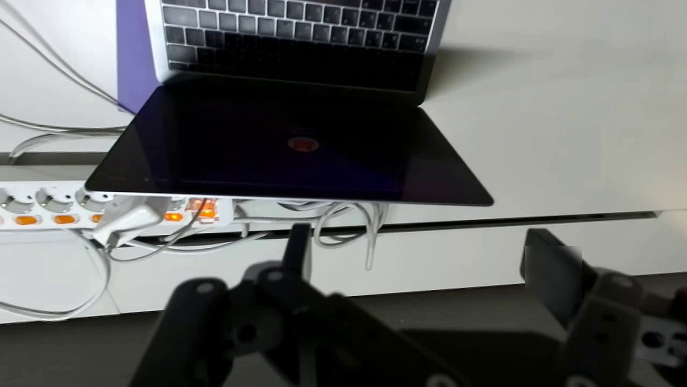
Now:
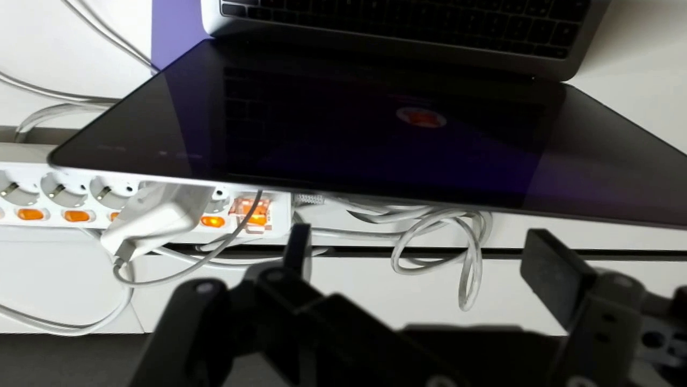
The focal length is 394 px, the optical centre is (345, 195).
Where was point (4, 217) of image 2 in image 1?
[4, 223]
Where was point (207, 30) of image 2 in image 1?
[159, 79]
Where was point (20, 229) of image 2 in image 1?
[12, 233]
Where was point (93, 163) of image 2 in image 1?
[105, 188]
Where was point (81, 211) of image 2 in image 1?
[68, 215]
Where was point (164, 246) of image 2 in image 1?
[135, 239]
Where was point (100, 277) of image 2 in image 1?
[80, 268]
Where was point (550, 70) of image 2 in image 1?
[405, 100]
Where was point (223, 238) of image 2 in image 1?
[181, 230]
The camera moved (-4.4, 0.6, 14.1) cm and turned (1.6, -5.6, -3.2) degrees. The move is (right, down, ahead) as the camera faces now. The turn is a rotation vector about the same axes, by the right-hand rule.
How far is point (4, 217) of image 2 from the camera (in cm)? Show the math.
Match in image 1: (4, 223)
Lens distortion: small
With the camera's turn undone = (4, 223) rotated by (-1.6, 5.6, 3.2) degrees = (65, 215)
Disparity in x = 65 − 4 = 61 px
Pixels from centre = 65 − 345 = -280 px
Depth = (focal length × move right − pixels from centre × move ahead) / disparity = (394 × (-4.4) − (-280) × 14.1) / 61 = (-1733.6 − (-3948)) / 61 = 2214.4 / 61 = 36.3 cm
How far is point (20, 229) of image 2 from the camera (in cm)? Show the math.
Match in image 1: (12, 233)
Lens distortion: small
With the camera's turn undone = (12, 233) rotated by (-1.6, 5.6, 3.2) degrees = (71, 225)
Disparity in x = 71 − 20 = 51 px
Pixels from centre = 71 − 345 = -274 px
Depth = (focal length × move right − pixels from centre × move ahead) / disparity = (394 × (-4.4) − (-274) × 14.1) / 51 = (-1733.6 − (-3863.4)) / 51 = 2129.8 / 51 = 41.8 cm
